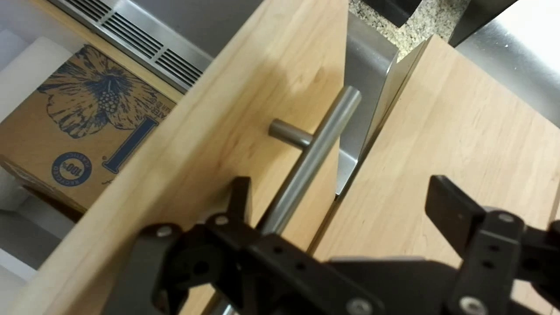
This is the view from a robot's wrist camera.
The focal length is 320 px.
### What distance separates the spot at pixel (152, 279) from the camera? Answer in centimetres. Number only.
8.6

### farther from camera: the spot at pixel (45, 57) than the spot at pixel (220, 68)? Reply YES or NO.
YES

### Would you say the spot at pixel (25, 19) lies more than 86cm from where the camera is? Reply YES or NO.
NO

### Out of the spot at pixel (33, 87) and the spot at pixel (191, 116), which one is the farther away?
spot at pixel (33, 87)

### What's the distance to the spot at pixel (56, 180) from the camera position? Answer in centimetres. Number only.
41.4

